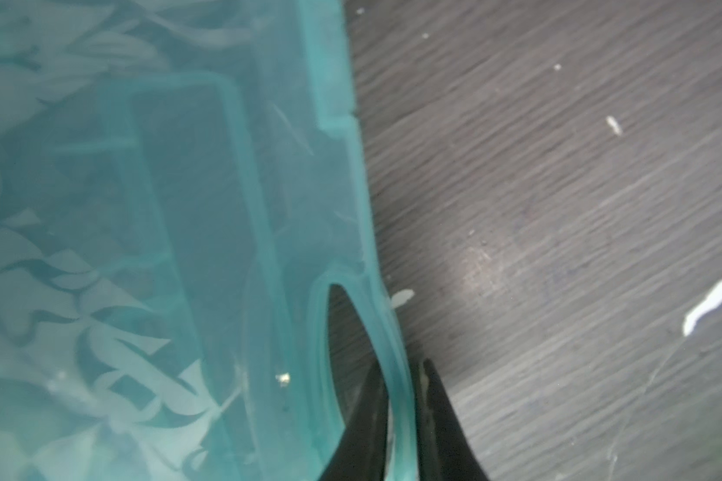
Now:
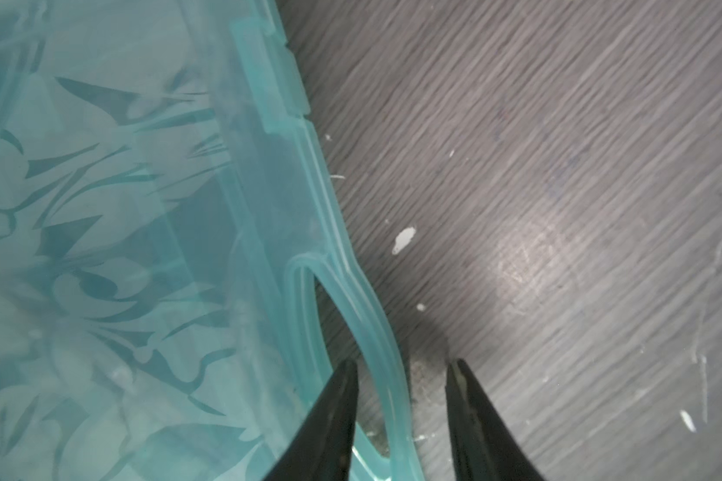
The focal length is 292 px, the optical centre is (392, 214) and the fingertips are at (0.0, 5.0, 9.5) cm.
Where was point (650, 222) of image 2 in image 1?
[613, 340]
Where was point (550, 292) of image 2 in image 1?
[516, 379]
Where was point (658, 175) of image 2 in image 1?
[631, 303]
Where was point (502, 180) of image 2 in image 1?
[508, 270]
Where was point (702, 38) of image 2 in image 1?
[696, 205]
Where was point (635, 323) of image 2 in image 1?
[575, 419]
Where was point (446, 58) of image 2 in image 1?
[495, 142]
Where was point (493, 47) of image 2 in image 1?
[539, 149]
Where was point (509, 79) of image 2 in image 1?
[543, 183]
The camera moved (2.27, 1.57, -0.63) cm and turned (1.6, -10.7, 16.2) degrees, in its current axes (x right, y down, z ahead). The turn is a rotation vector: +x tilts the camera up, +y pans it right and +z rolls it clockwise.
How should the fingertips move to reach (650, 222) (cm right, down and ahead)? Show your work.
Match in image 1: (613, 340)
Lens distortion: small
Without the rotation = (613, 340) rotated by (-1.6, 10.7, -16.2) degrees = (753, 286)
Shift in x = 753 - 650 = 103 px
Pixels from centre = 753 - 392 = 361 px
Depth = (focal length × move right - pixels from centre × move ahead) / shift = (292 × 2.27 - 361 × (-0.63)) / 103 = (662.84 - (-227.43)) / 103 = 890.27 / 103 = 8.6 cm
Right of the camera = (x - centre x) × depth / focal length = (650 - 392) × 8.6 / 292 = 7.6 cm
Down from the camera = (y - centre y) × depth / focal length = (222 - 214) × 8.6 / 292 = 0.2 cm
From the fingertips = (right, down, depth) - fingertips = (7.6, 0.2, 8.6) - (0.0, 5.0, 9.5) = (7.6, -4.8, -0.9) cm
Would closing now pinch that exact spot? no
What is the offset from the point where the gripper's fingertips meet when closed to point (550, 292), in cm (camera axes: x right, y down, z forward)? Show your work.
Match in image 1: (516, 379)
Lens distortion: small
Without the rotation = (516, 379) rotated by (-1.6, 10.7, -16.2) degrees = (640, 356)
Shift in x = 640 - 550 = 90 px
Pixels from centre = 640 - 392 = 248 px
Depth = (focal length × move right - pixels from centre × move ahead) / shift = (292 × 2.27 - 248 × (-0.63)) / 90 = (662.84 - (-156.24)) / 90 = 819.08 / 90 = 9.1 cm
Right of the camera = (x - centre x) × depth / focal length = (550 - 392) × 9.1 / 292 = 4.9 cm
Down from the camera = (y - centre y) × depth / focal length = (292 - 214) × 9.1 / 292 = 2.4 cm
From the fingertips = (right, down, depth) - fingertips = (4.9, 2.4, 9.1) - (0.0, 5.0, 9.5) = (4.9, -2.6, -0.4) cm
Would closing now pinch that exact spot? no
